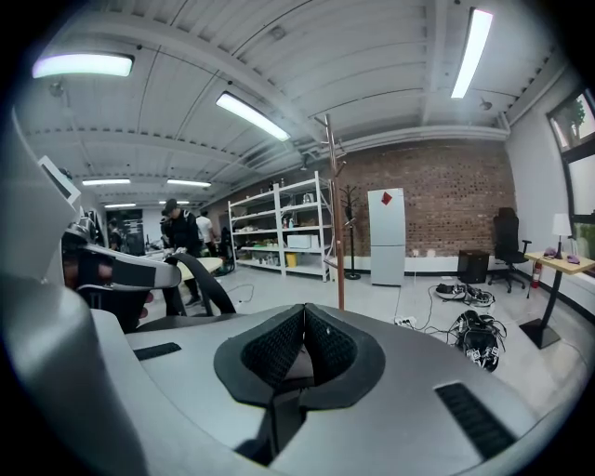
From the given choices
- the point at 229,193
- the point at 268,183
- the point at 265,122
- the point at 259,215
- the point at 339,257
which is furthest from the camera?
the point at 229,193

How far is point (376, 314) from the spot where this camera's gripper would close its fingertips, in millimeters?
1690

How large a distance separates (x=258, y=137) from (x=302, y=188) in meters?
1.324

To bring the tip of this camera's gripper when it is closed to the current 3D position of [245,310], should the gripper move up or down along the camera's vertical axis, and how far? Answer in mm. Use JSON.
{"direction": "down", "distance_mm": 902}

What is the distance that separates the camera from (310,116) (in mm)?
1858

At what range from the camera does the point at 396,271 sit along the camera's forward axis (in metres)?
1.826

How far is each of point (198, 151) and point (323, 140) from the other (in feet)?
7.974

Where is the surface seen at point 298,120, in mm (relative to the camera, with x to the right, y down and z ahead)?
(-77, -1735, 1717)

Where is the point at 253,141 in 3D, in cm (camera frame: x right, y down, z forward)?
(-101.1, -191.5, 238.9)

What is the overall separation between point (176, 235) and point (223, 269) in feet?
7.288

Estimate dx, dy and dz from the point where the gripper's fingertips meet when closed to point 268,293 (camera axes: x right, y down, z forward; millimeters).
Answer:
(-572, 847, 2036)

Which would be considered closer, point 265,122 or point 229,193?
point 265,122

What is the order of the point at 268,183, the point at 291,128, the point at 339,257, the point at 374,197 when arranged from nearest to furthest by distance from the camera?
the point at 339,257 → the point at 374,197 → the point at 291,128 → the point at 268,183

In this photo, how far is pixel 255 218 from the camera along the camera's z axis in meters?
3.797

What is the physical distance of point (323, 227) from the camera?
2.493 m

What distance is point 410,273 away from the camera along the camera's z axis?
2.164 m

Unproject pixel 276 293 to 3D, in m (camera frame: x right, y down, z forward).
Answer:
(-0.437, 0.885, 2.121)

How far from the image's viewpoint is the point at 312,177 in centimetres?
297.1

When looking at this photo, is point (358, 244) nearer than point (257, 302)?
No

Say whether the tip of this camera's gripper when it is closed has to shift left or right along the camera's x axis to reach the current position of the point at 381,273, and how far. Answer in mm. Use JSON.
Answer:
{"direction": "right", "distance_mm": 1187}

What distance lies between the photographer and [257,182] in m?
3.888

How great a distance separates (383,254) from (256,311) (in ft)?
6.349

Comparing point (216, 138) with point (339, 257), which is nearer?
point (339, 257)

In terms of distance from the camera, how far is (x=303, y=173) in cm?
308.3

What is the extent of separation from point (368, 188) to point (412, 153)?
1.041 meters

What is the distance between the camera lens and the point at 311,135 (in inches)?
83.49

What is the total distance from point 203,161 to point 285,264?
3.215m
